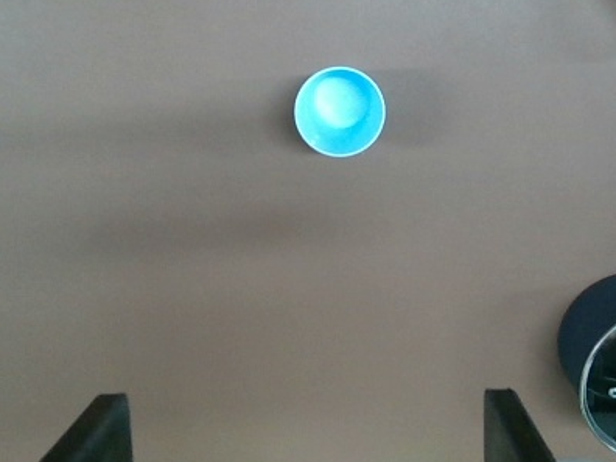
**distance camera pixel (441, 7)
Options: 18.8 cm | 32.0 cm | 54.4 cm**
54.4 cm

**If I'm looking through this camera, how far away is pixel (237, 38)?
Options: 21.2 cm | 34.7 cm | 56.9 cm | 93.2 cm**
56.9 cm

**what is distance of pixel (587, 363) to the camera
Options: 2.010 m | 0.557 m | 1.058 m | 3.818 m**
0.557 m

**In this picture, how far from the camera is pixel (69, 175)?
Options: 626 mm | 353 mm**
626 mm

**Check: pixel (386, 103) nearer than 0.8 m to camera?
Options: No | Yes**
Yes

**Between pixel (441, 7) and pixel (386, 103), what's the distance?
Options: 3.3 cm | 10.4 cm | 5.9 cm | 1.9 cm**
10.4 cm

